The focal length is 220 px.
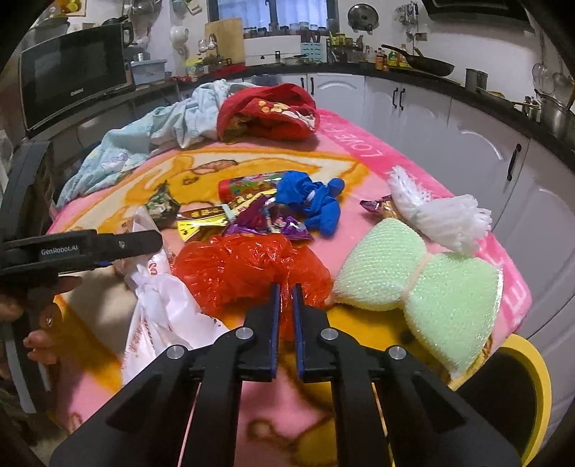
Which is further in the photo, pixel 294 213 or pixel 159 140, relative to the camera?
pixel 159 140

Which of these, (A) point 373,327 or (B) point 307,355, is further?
(A) point 373,327

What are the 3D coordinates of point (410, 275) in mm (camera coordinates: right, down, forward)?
(84, 26, 129)

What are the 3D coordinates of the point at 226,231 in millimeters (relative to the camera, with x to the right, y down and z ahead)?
(-54, -4, 200)

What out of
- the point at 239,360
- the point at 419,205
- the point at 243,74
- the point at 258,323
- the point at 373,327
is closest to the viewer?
the point at 239,360

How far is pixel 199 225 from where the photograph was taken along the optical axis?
0.646ft

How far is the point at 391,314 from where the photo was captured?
0.151 m

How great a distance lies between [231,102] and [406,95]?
0.962 meters

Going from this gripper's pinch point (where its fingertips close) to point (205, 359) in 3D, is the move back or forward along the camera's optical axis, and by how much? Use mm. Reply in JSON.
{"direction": "back", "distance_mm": 61}

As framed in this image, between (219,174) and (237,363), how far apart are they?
0.317m

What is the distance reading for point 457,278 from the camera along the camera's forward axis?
11.3 centimetres

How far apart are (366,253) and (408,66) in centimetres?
170.9

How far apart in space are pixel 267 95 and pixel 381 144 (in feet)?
0.843

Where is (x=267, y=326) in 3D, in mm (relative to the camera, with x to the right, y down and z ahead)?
(-8, 37, 85)

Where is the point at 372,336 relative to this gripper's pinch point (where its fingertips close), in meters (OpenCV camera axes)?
(0.062, 0.037, 0.011)

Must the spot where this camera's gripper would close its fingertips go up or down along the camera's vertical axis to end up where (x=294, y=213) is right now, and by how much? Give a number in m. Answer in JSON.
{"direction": "up", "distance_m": 0.059}

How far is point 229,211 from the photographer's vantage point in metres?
0.210

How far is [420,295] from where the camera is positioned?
119 millimetres

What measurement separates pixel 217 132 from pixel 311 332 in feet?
1.582

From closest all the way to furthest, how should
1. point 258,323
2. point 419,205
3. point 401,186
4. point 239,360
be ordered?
point 239,360 < point 258,323 < point 419,205 < point 401,186

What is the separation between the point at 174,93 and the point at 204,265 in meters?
1.450

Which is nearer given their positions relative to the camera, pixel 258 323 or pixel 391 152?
pixel 258 323

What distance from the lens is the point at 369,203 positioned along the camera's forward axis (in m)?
0.225

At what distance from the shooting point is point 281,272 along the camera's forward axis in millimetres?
128

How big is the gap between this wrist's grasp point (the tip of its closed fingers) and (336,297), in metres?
0.049

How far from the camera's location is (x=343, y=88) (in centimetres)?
121.8

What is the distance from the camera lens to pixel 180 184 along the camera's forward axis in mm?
322
